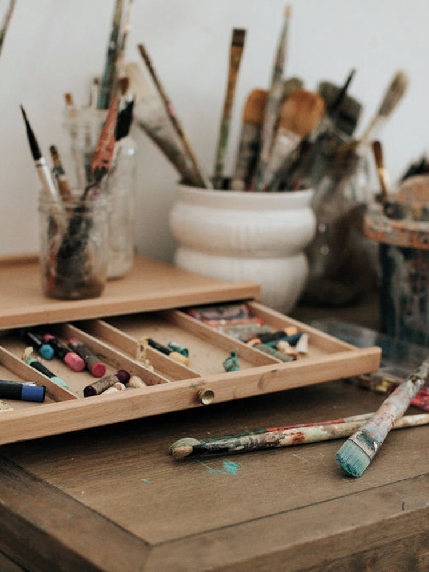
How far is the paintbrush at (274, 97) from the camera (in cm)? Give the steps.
Edges: (290, 6), (256, 188)
True span parallel to the image plane ~ 22.1 cm
Span in pixels = sqrt((290 - 256)**2 + (188 - 6)**2) = 185 px
Focal length ~ 830 px
Depth = focal length * true span / span in pixels = 830 * 22.1 / 185 = 99.2 cm
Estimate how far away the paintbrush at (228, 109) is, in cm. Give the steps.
Edges: (239, 28), (216, 188)
True span parallel to the image plane ~ 19.6 cm
Span in pixels = sqrt((239 - 216)**2 + (188 - 28)**2) = 162 px
Depth = focal length * true span / span in pixels = 830 * 19.6 / 162 = 100.4 cm
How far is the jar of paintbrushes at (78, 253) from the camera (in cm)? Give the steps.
Edges: (80, 196), (80, 300)
True span parallel to the image plane ~ 10.3 cm
Span in pixels = 300 - 196 = 104 px
Depth = focal length * true span / span in pixels = 830 * 10.3 / 104 = 82.2 cm
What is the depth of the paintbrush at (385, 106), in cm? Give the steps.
Edges: (406, 72), (366, 145)
True span parallel to the image plane ~ 11.4 cm
Span in pixels = sqrt((406 - 366)**2 + (145 - 72)**2) = 83 px
Depth = focal length * true span / span in pixels = 830 * 11.4 / 83 = 114.0 cm
